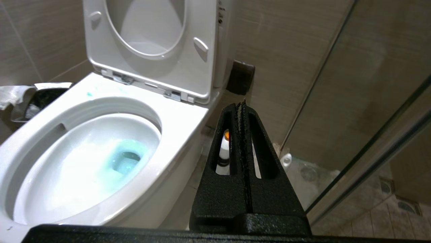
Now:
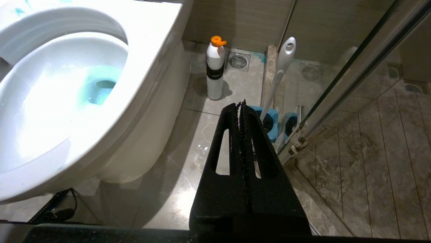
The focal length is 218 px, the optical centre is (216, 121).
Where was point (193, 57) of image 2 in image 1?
[206, 141]
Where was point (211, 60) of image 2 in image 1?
[222, 150]
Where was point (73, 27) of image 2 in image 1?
[121, 109]
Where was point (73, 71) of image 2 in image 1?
[108, 140]
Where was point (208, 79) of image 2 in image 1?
[216, 164]
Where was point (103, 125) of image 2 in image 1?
[128, 198]
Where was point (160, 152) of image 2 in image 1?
[158, 225]
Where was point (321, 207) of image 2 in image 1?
out of view
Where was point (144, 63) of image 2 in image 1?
[171, 151]
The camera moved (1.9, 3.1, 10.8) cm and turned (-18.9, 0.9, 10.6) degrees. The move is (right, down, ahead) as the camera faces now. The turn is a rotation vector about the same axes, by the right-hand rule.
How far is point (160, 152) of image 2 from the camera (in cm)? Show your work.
In image 1: (158, 225)
Lens distortion: small
With the camera's turn undone = (158, 225) rotated by (18.9, -0.9, -10.6) degrees = (172, 155)
Disparity in x = 172 - 160 = 12 px
Pixels from centre = 172 - 216 = -44 px
Depth = (focal length · move right - pixels from centre · move ahead) / disparity = (218 · 1.9 - (-44) · 10.8) / 12 = (414.2 - (-475.2)) / 12 = 889.4 / 12 = 74.1 cm
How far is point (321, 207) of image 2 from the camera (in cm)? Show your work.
In image 1: out of view, so can't triangulate
Depth by eye ≈ 67.4 cm
